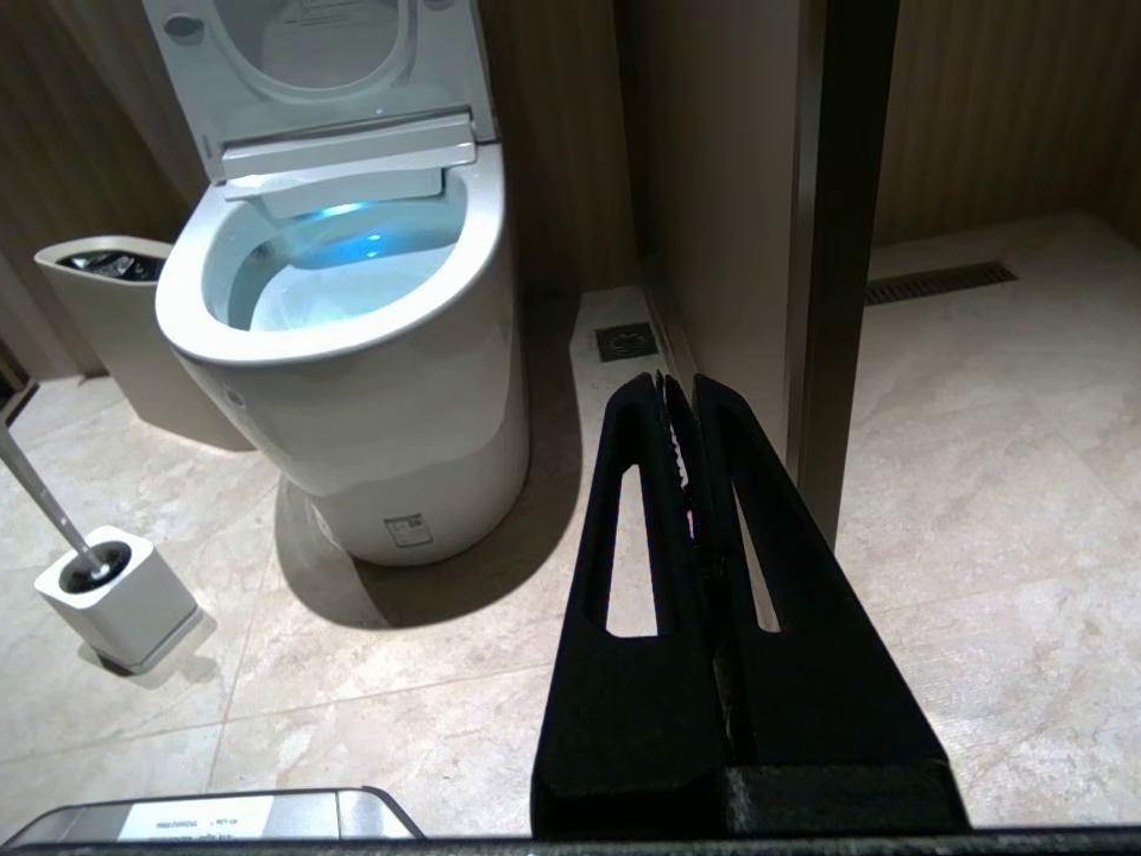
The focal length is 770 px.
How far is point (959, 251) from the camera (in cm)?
140.6
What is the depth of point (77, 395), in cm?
140.3
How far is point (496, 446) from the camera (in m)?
0.954
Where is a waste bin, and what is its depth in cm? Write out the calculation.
Pixel: (117, 316)
Opposite edges: (93, 238), (224, 448)
Span in the image = sqrt((224 - 93)**2 + (448 - 238)**2) = 248 px
Actual span ~ 38.3 cm
Depth = focal length * actual span / span in the image = 770 * 38.3 / 248 = 118.9 cm
